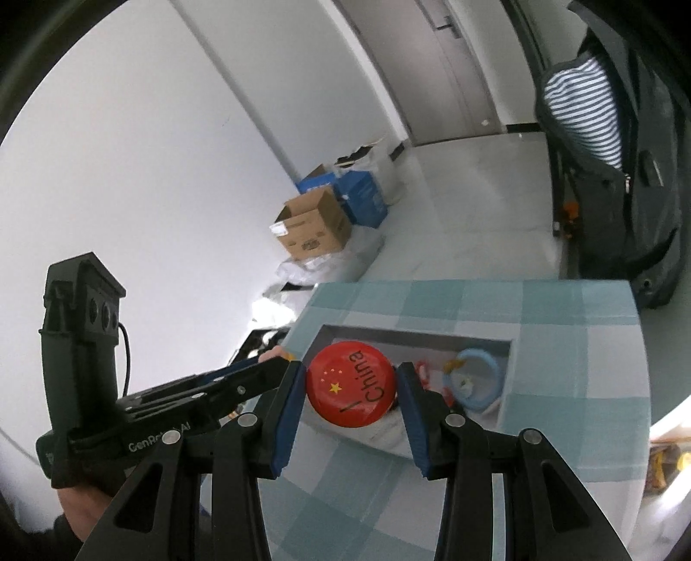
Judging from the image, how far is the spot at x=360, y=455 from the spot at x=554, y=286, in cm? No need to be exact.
27
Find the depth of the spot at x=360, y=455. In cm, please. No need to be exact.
21
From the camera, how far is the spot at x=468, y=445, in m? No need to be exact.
0.06
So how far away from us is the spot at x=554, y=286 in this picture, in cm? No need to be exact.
23
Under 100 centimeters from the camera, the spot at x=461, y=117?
no
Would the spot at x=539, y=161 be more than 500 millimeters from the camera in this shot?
yes
